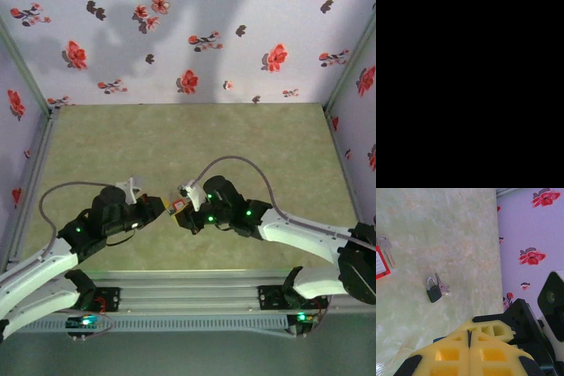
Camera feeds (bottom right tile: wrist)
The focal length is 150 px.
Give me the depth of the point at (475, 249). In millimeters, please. 530
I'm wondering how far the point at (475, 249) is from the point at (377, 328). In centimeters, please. 38.5
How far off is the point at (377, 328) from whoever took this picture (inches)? 9.1
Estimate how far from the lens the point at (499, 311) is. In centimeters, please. 67.0
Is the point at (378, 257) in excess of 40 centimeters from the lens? nope
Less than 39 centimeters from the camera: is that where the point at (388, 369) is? yep
